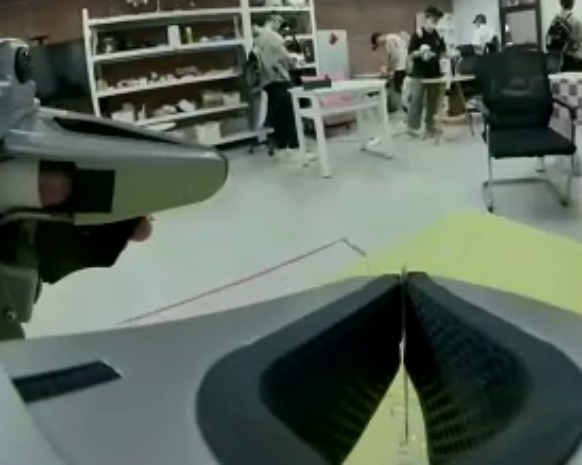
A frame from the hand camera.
Input: depth of the spot at (421, 94)
Give it in meters. No need to be exact. Digits only.
Output: 3.2
Input: camera-to-spot at (236, 83) minus camera-to-spot at (434, 262)? Give it in meters. No need to be exact. Digits only.
Output: 3.7
Input: farther from camera: the spot at (578, 179) or the spot at (379, 145)?
Output: spot at (379, 145)
Input: How far into the scene is the spot at (540, 194), counting from the camera? Give it in meters. No need to be exact. Digits only.
Output: 1.6
Input: Say the depth of the spot at (515, 39). Give it in meters. No need to be exact. Digits only.
Output: 3.5
Input: Next, the distance between the spot at (540, 194) and the spot at (434, 262). Give it in meters. No need to be exact. Digits only.
Output: 1.8
